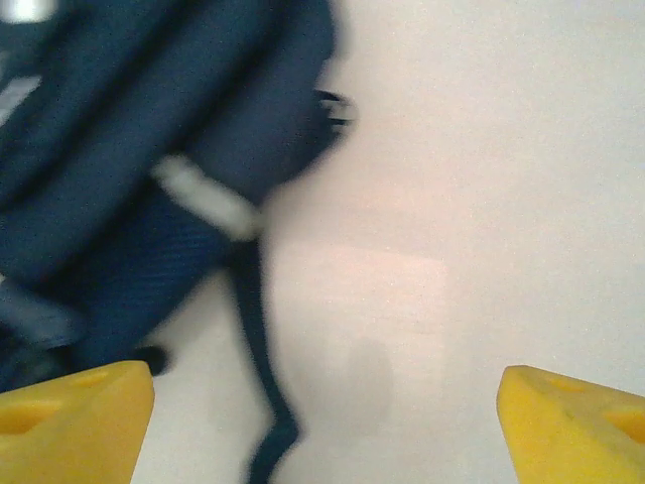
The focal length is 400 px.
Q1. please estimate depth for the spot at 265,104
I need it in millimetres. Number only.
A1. 152

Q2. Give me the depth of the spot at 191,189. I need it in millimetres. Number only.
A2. 145

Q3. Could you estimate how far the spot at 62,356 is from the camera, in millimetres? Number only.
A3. 134

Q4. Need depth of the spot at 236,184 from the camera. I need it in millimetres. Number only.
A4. 145

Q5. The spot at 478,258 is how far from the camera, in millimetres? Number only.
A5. 201

